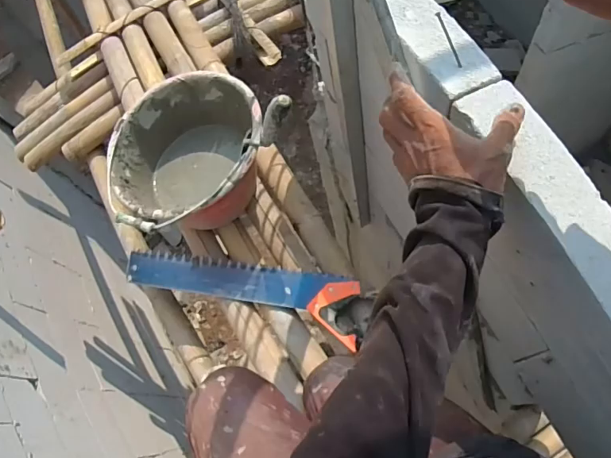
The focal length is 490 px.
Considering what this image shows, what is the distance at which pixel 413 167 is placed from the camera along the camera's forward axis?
0.45m

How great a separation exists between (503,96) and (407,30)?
0.445 ft

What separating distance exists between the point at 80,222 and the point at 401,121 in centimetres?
228.8

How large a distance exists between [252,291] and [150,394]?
4.315 feet

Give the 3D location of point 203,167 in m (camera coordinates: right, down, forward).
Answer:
(-0.199, -0.122, 0.928)

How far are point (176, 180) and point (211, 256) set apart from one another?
16.1cm

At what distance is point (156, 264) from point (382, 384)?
2.332 feet

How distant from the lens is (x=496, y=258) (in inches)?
23.23

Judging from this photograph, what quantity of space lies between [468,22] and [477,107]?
295.3cm

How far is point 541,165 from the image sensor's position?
44.8 cm

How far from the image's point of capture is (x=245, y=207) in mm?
967

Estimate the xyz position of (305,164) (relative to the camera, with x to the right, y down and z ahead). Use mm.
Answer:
(-8, -379, 2879)

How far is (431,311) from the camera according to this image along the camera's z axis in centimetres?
37.1

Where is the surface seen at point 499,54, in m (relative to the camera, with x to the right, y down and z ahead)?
(1.274, -1.264, 3.067)

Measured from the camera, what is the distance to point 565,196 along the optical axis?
0.43 m

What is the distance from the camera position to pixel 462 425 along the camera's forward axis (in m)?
0.57

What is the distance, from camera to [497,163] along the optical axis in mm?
406

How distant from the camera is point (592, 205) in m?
0.42
